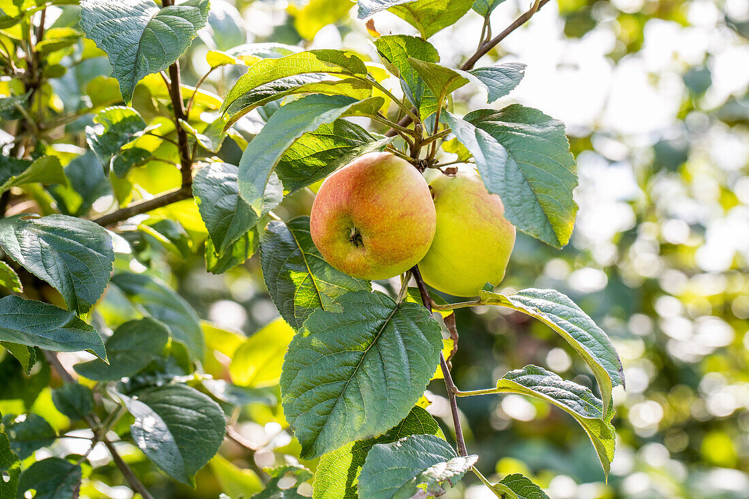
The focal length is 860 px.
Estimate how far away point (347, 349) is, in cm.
46.5
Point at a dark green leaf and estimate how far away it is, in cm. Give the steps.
Location: (357, 369)
Opposite edges: (294, 429), (425, 308)
Apparent size = sqrt((425 - 294)^2 + (429 - 308)^2) = 178 px
Physical size: about 9.5 cm
Distance = focal length * physical size / apparent size = 860 * 9.5 / 178 = 45.9 cm
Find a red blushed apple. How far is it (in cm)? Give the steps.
Location: (374, 217)
Opposite edges: (330, 263), (416, 169)
Apparent size = sqrt((416 - 330)^2 + (263 - 169)^2) = 127 px
Physical size: about 7.1 cm
Distance = focal length * physical size / apparent size = 860 * 7.1 / 127 = 48.1 cm
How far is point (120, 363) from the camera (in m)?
0.623
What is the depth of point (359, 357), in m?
0.464
